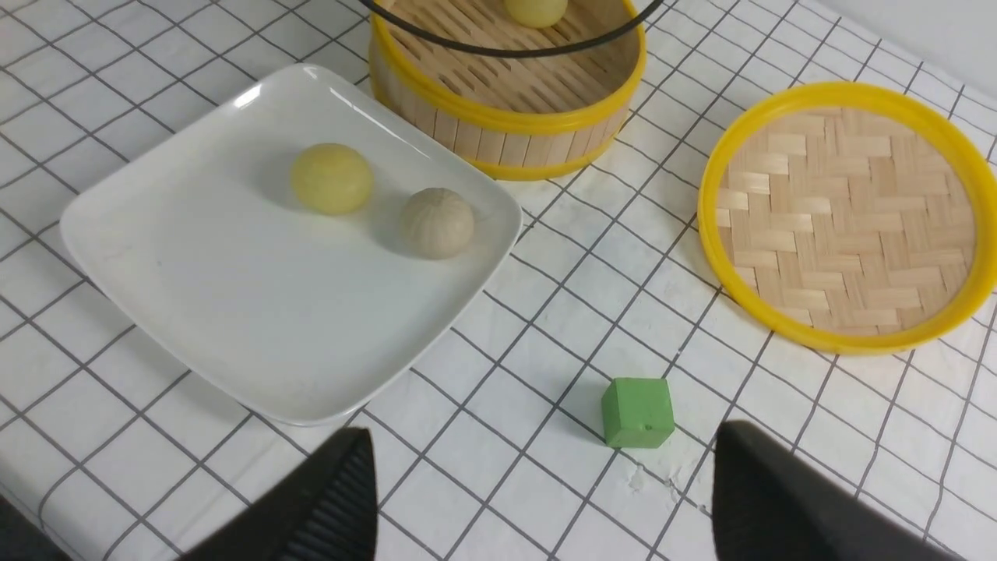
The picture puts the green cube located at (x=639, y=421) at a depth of 417 millimetres.
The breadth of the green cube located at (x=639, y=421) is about 43 millimetres.
